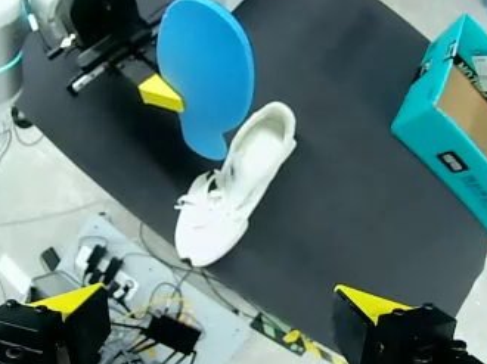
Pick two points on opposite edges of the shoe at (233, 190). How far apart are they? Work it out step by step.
Physical size ~ 27.4 cm
Endpoints: (179, 256), (293, 117)
Size in pixels = sqrt((293 - 179)**2 + (256 - 117)**2) = 180 px
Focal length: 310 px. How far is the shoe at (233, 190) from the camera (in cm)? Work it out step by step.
Distance from the camera = focal length * physical size / size in pixels = 310 * 27.4 / 180 = 47.2 cm
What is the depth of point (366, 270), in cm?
52.2
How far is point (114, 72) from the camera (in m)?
0.29
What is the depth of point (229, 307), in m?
1.20
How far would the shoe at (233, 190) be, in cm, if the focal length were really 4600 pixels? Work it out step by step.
Distance from the camera = focal length * physical size / size in pixels = 4600 * 27.4 / 180 = 700.2 cm
